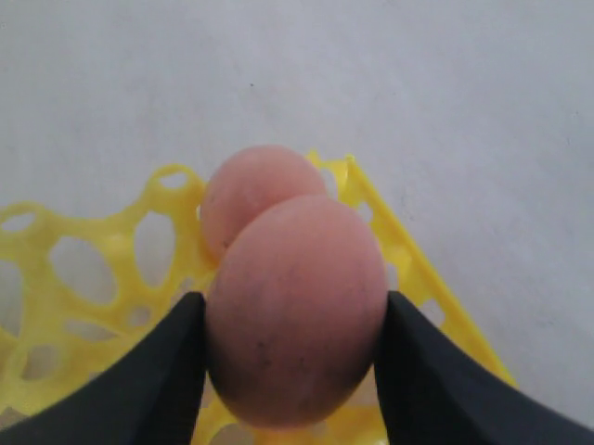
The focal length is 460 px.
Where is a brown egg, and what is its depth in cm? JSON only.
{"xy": [295, 306], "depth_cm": 9.4}
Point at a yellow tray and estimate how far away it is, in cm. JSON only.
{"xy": [52, 303], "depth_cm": 15.5}
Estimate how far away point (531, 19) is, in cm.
35.8
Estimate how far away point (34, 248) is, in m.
0.150
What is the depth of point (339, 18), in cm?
32.9
